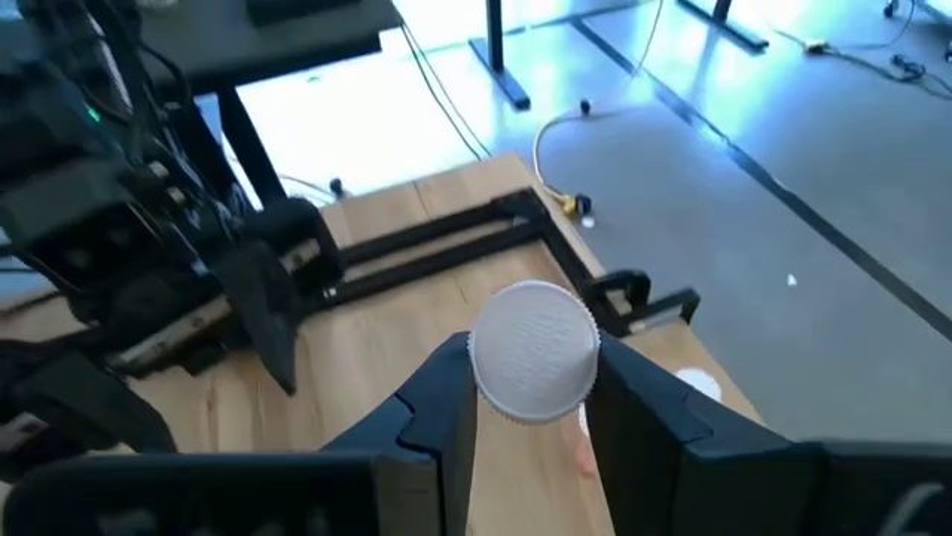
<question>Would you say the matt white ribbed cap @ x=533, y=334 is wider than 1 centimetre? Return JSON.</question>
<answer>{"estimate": true}</answer>
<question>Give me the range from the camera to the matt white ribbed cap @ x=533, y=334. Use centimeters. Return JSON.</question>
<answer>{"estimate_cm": 9.3}</answer>
